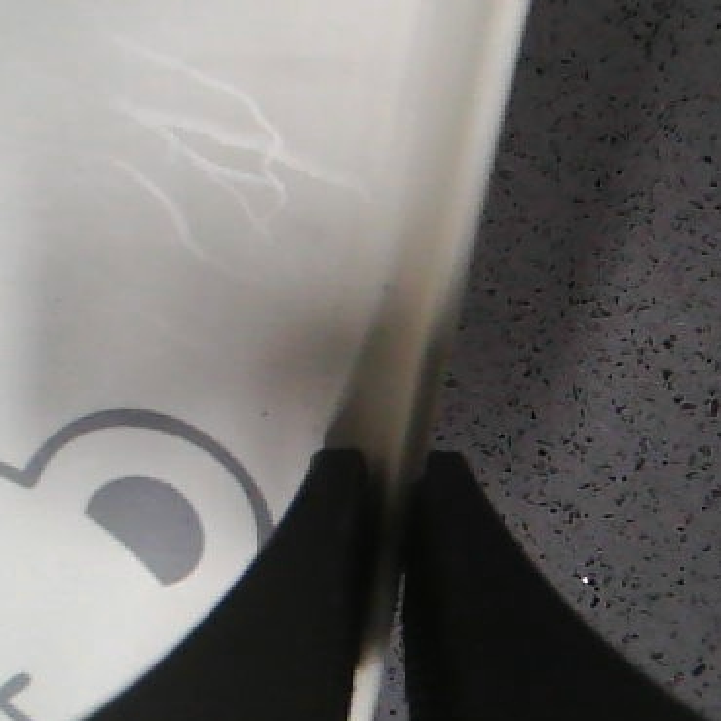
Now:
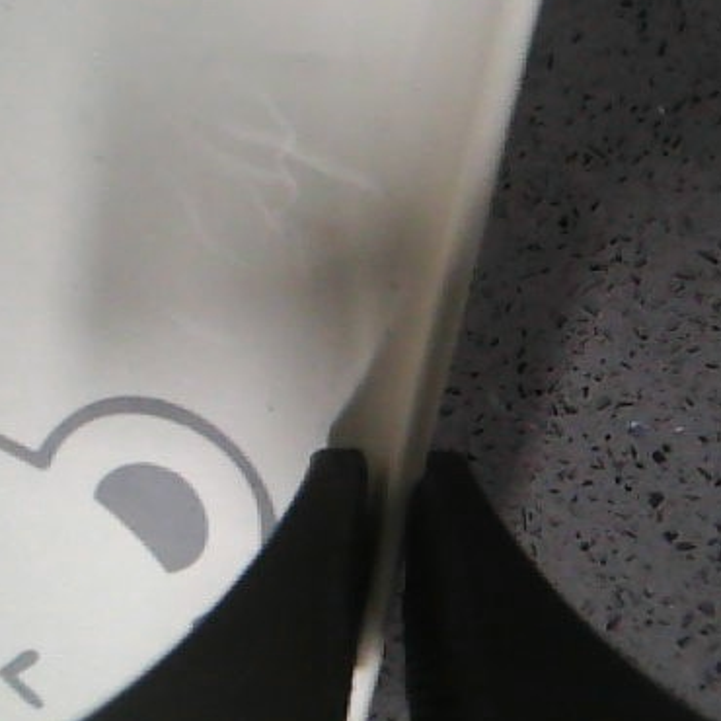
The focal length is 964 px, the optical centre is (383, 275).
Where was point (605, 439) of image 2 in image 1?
[630, 333]
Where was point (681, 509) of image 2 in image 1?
[684, 380]
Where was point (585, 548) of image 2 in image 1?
[618, 411]
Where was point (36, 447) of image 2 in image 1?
moved
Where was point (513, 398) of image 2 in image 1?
[565, 306]
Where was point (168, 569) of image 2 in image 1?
moved
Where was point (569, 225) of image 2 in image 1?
[602, 185]
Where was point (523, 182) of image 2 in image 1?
[571, 154]
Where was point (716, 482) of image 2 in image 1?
[708, 360]
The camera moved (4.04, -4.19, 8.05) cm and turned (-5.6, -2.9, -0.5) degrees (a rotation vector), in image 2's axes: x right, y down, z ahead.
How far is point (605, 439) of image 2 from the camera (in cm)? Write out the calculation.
In image 1: (630, 333)
Lens distortion: small
Without the rotation = (630, 333) rotated by (5.6, 2.9, 0.5) degrees = (682, 241)
Disparity in y = 241 - 439 = -198 px
Pixels from centre = 241 - 275 = -34 px
Depth = (focal length · move down - pixels from centre · move ahead) / disparity = (964 · (-4.19) - (-34) · 8.05) / (-198) = (-4039.16 - (-273.7)) / (-198) = -3765.46 / (-198) = 19.0 cm
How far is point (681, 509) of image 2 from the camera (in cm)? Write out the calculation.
In image 1: (684, 380)
Lens distortion: small
Without the rotation = (684, 380) rotated by (5.6, 2.9, 0.5) degrees = (736, 289)
Disparity in y = 289 - 509 = -220 px
Pixels from centre = 289 - 275 = 14 px
Depth = (focal length · move down - pixels from centre · move ahead) / disparity = (964 · (-4.19) - 14 · 8.05) / (-220) = (-4039.16 - 112.7) / (-220) = -4151.86 / (-220) = 18.9 cm
